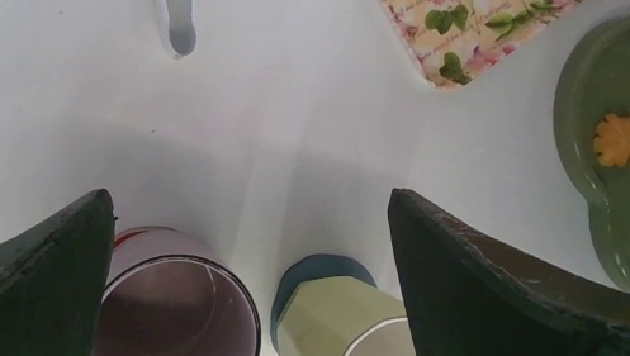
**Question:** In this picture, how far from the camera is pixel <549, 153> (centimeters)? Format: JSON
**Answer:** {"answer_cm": 44.8}

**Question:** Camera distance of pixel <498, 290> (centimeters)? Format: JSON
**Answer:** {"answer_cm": 8.9}

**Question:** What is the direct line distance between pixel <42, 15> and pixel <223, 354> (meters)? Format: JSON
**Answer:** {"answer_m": 0.223}

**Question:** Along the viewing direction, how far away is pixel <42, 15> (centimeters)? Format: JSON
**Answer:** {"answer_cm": 30.4}

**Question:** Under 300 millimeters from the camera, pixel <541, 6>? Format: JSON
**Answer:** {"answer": false}

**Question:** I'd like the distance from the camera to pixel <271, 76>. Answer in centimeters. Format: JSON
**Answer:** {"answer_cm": 35.9}

